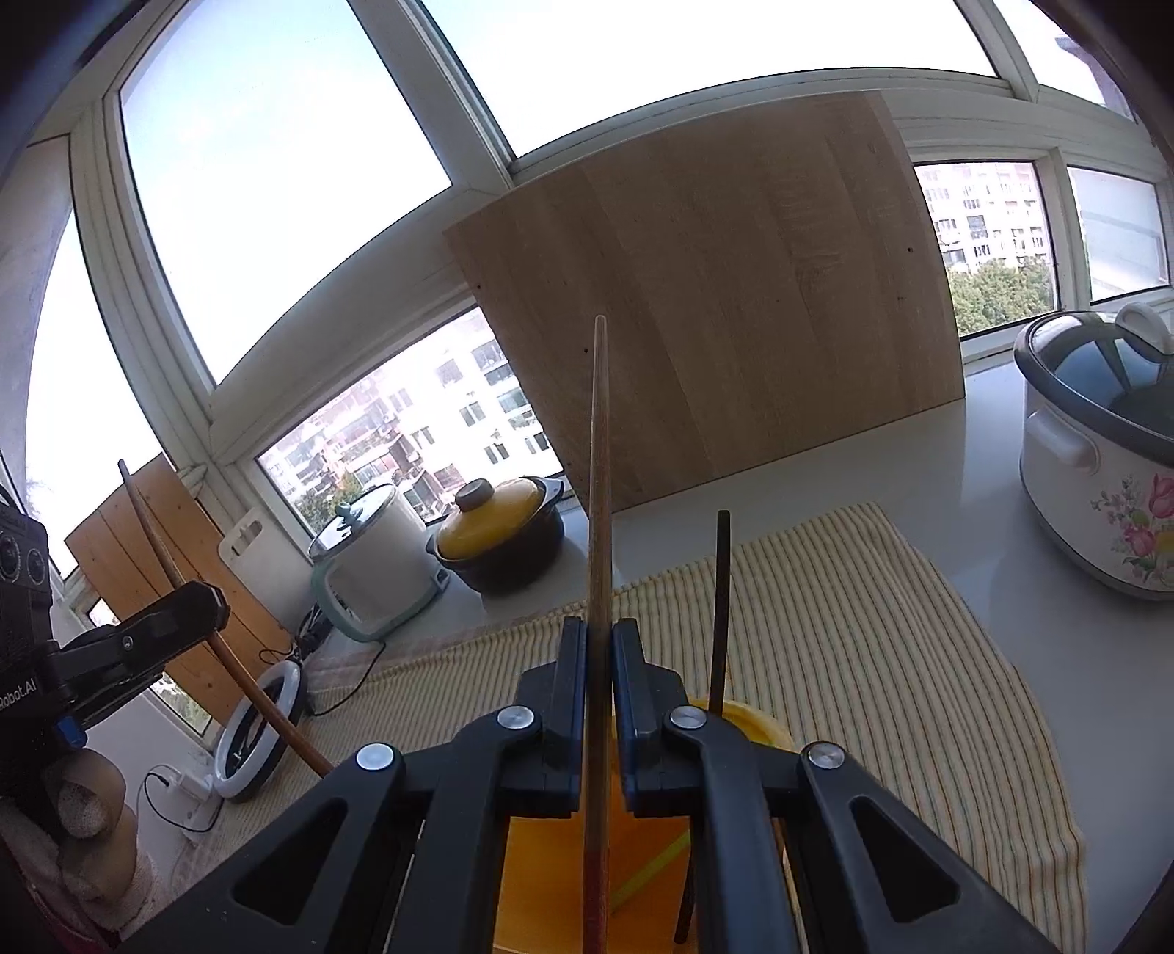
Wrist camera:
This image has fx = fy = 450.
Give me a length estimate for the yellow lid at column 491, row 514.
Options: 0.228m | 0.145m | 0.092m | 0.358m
0.145m
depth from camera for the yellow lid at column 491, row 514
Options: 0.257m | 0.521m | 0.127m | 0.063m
0.521m
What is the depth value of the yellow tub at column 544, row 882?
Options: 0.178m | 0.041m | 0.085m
0.178m
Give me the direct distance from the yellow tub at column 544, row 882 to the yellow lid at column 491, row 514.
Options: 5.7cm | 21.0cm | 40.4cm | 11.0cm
40.4cm
